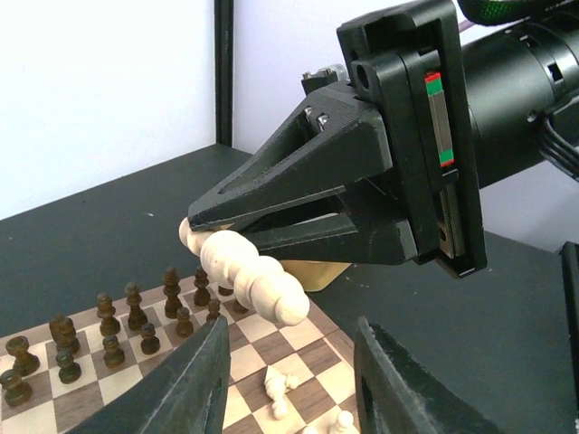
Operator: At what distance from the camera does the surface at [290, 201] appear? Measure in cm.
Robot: 12.3 centimeters
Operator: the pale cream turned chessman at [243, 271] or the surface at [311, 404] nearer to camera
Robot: The pale cream turned chessman at [243, 271]
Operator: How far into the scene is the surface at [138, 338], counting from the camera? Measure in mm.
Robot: 319 millimeters
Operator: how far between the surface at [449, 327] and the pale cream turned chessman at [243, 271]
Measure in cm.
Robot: 36.3 centimeters
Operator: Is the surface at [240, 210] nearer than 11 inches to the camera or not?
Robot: Yes
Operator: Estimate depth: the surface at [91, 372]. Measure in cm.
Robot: 28.5 centimeters
